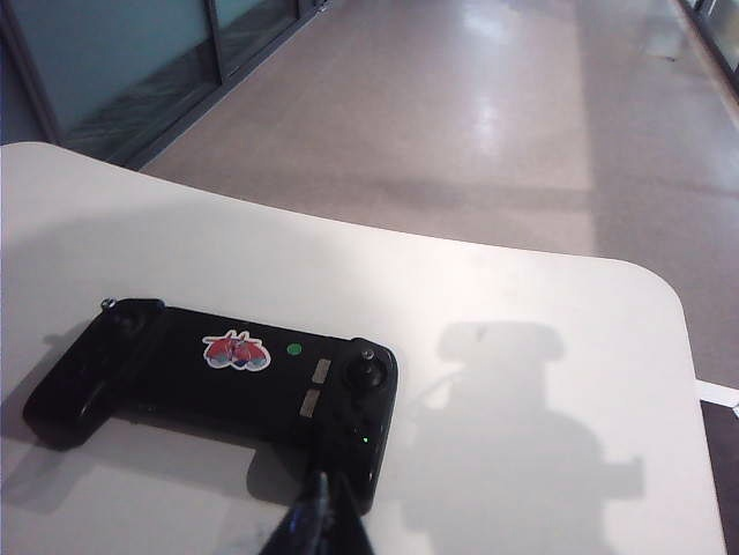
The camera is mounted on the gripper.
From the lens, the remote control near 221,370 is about 35.0 cm away.
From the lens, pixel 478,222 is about 172.0 cm away.
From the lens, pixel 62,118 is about 152.5 cm away.
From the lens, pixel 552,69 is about 270.2 cm away.
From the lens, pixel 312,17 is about 314.7 cm away.
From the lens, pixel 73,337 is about 40.2 cm away.
